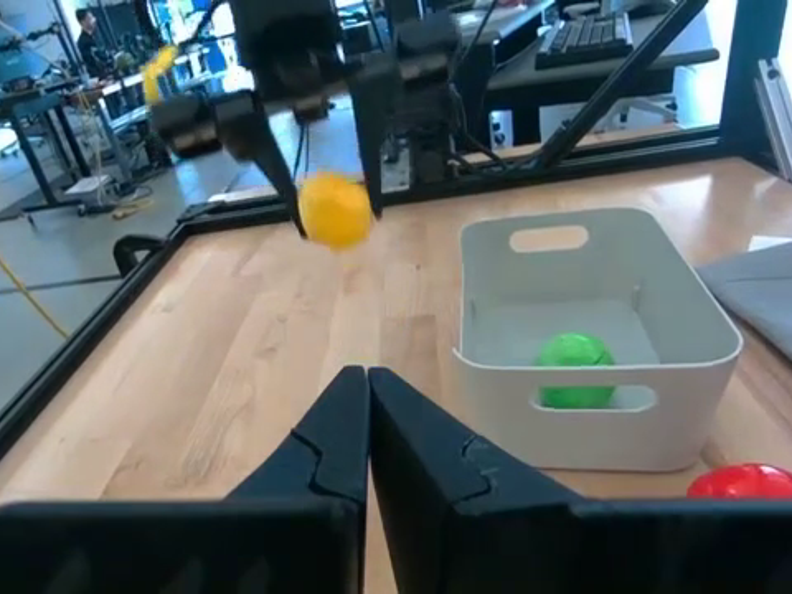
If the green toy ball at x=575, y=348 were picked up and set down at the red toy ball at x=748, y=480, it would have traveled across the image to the right.
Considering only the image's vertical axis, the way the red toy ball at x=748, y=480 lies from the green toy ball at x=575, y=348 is down.
